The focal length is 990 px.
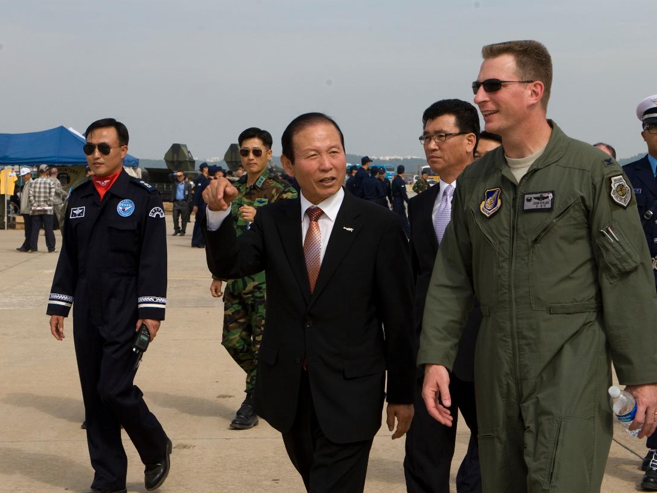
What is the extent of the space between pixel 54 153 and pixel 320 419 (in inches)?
1000

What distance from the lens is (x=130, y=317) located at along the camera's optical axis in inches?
209

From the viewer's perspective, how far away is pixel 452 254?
11.6 feet

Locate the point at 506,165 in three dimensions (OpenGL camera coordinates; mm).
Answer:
(610, 276, -3394)

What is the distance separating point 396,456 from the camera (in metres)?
6.29

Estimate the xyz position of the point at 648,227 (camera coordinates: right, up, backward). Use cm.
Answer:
(187, 11, -580)

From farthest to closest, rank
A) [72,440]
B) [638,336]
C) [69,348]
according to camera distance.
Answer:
[69,348] → [72,440] → [638,336]

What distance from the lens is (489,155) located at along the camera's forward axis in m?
3.55

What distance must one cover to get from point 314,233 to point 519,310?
95 cm

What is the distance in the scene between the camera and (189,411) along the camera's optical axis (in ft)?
24.7

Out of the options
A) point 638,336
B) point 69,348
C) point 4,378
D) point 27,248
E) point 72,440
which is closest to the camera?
point 638,336

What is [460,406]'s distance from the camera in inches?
188

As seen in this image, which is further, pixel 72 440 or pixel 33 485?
pixel 72 440

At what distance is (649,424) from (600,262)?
21.3 inches

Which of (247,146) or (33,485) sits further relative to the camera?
(247,146)

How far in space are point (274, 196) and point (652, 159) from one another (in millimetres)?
2544

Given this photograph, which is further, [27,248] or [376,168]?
[376,168]

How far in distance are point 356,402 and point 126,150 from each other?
8.75 ft

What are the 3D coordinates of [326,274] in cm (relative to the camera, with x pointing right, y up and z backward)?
(-1, -11, -372)

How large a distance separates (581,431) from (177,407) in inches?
196

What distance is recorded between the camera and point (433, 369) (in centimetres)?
339

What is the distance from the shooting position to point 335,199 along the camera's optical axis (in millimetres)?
3848

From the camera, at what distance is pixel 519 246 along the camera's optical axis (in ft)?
10.6
